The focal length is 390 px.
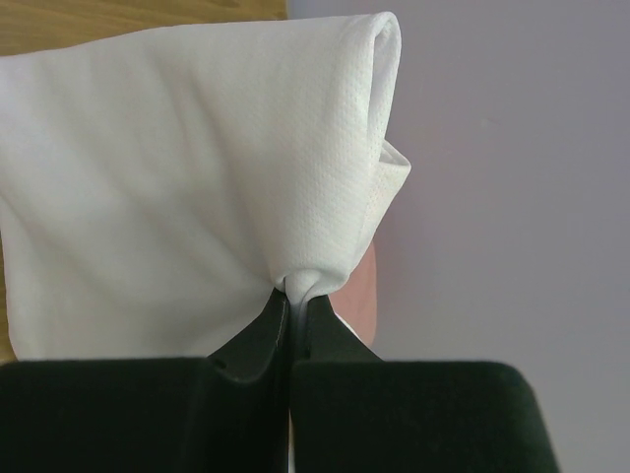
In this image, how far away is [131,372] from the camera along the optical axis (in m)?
0.034

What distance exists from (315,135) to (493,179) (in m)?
0.307

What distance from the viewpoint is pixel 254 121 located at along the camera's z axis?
0.130 metres

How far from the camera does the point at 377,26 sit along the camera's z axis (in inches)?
4.52

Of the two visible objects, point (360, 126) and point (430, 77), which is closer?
point (360, 126)

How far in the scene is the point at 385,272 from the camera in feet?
1.541

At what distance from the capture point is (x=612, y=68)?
30.0 cm

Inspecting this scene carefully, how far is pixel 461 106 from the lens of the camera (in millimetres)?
380

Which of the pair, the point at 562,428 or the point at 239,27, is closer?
the point at 239,27

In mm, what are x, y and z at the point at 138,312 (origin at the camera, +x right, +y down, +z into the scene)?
(-83, 34, 177)

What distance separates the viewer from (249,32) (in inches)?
5.40

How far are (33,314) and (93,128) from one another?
0.115 m

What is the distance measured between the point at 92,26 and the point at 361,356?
1.110ft

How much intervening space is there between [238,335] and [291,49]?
0.300 feet

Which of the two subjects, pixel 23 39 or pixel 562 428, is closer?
pixel 23 39

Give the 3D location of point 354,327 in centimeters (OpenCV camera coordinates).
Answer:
(3.7, 8.8, 38.2)

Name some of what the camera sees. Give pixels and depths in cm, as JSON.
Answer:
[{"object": "white shirt", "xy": [177, 177], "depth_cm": 16.3}]

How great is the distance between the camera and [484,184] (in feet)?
1.238
